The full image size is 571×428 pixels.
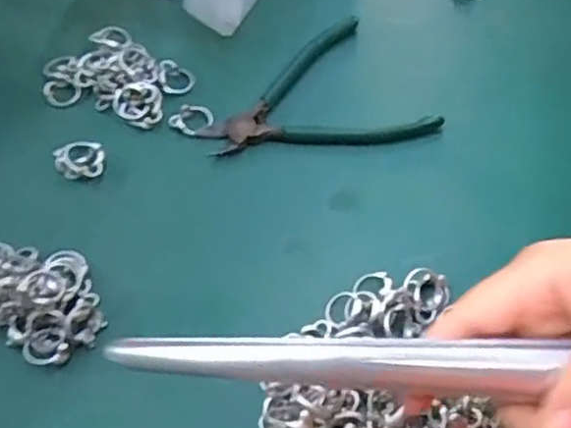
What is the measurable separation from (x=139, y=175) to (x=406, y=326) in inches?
7.49

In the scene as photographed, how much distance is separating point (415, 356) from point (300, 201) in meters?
0.18

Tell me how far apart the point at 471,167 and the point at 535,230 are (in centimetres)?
5.5

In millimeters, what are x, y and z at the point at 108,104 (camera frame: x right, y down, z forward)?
(-121, -75, 437)

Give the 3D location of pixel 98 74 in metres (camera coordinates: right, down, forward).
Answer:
(-0.127, -0.096, 0.436)

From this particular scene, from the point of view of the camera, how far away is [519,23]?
0.46 meters

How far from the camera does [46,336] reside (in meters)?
0.34

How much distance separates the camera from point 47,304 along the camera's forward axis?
33.1 cm

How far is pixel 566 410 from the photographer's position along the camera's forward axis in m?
0.22

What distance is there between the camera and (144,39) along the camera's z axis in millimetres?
491

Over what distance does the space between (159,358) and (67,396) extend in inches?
4.99

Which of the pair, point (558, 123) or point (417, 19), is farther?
point (417, 19)

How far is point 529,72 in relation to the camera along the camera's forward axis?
1.410ft

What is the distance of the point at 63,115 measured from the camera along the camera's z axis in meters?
0.44

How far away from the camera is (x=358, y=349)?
22.8 centimetres

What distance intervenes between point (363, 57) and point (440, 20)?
7.1 cm

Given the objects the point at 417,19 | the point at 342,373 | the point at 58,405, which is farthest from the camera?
the point at 417,19

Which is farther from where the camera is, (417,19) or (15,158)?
(417,19)

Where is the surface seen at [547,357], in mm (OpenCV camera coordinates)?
(96, 52, 230)

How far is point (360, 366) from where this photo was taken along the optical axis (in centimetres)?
22.6

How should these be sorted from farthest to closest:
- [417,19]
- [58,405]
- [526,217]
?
[417,19] → [526,217] → [58,405]

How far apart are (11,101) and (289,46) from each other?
0.670ft

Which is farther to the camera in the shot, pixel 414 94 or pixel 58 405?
pixel 414 94
